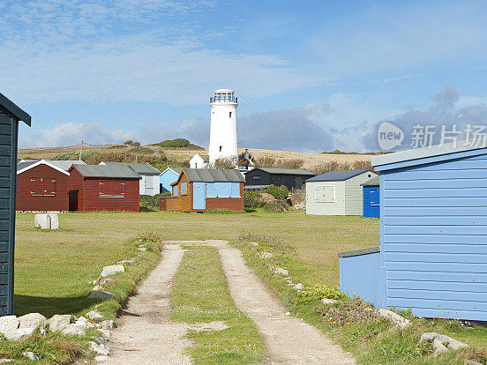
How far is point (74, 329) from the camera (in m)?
10.703
